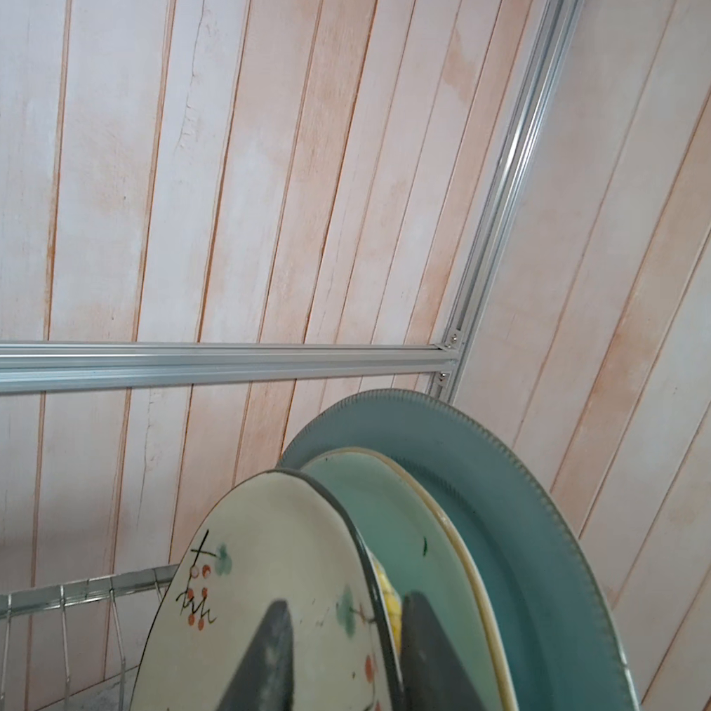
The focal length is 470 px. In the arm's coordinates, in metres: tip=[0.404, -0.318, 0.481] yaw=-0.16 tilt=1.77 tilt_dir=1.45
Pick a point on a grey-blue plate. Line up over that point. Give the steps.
Grey-blue plate: at (563, 652)
Spot straight below the gripper: (326, 685)
Gap right in the image ~ 0.072 m
Gap up in the image ~ 0.031 m
Image right, in the arm's axes = (cos(yaw), sin(yaw)) = (cos(-0.16), sin(-0.16)) = (0.987, -0.159)
Image up, in the arm's axes = (-sin(yaw), cos(yaw)) = (0.159, 0.987)
Move = gap right * image right + gap up * image up = 0.072 * (0.987, -0.159) + 0.031 * (0.159, 0.987) = (0.076, 0.019) m
New position = tip + move = (0.404, -0.318) + (0.076, 0.019) = (0.480, -0.299) m
Length of the move = sqrt(0.076**2 + 0.019**2) = 0.078 m
Lined up before the move (within 0.02 m)? 0.078 >= 0.02, so no
